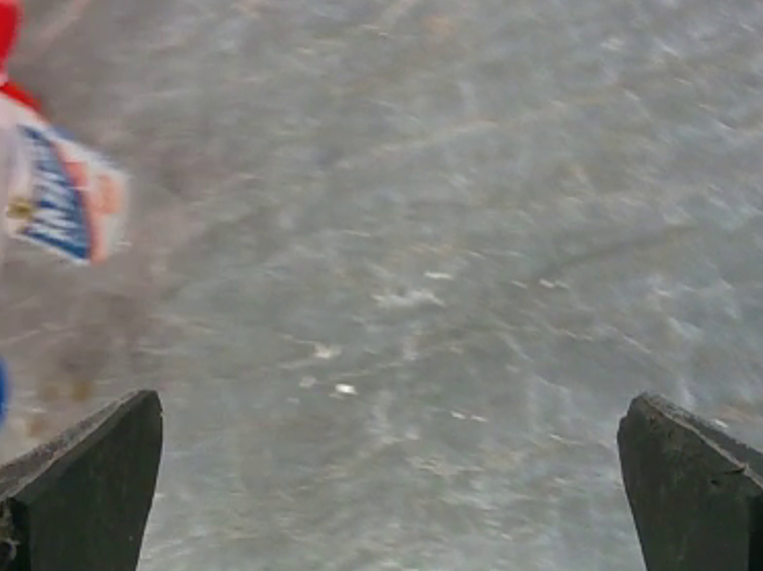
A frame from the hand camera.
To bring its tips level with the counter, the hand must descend 237 millimeters.
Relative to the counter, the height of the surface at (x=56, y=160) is 115 millimeters.
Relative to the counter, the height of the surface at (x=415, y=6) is 0 millimeters.
